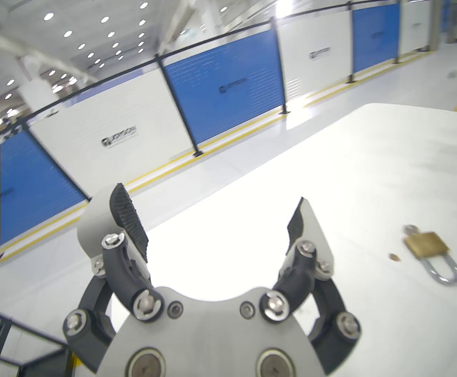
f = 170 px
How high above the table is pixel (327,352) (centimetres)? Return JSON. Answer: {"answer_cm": 19}
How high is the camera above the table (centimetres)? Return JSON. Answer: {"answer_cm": 27}
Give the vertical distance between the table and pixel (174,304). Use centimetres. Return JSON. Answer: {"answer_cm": 21}
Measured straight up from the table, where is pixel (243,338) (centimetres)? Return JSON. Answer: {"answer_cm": 21}
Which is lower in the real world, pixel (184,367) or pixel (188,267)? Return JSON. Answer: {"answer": "pixel (188,267)"}
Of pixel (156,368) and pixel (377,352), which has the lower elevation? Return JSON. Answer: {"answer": "pixel (377,352)"}
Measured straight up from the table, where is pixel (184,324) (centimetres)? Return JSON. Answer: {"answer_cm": 21}
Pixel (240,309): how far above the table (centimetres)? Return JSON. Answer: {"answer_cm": 21}
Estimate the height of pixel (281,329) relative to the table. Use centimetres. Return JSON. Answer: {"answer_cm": 20}
